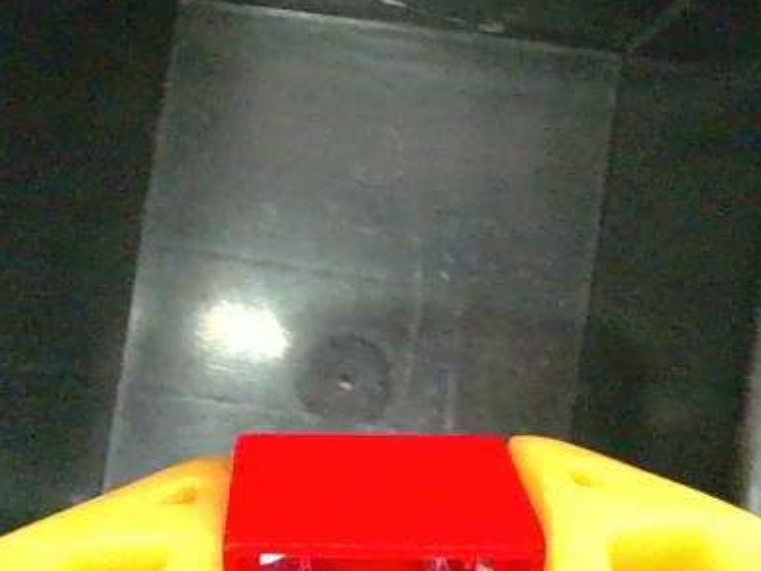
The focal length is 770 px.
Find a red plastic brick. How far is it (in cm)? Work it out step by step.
Pixel: (383, 554)
Edges: (224, 556), (542, 556)
Span in the image = 542 - 224 = 318 px
True span: about 2.9 cm
Distance = focal length * true span / span in the image = 770 * 2.9 / 318 = 7.0 cm
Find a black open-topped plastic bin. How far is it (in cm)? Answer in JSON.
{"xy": [312, 118], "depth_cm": 16.6}
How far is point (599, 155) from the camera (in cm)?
16.2
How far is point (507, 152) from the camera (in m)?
0.164
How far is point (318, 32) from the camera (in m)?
0.167
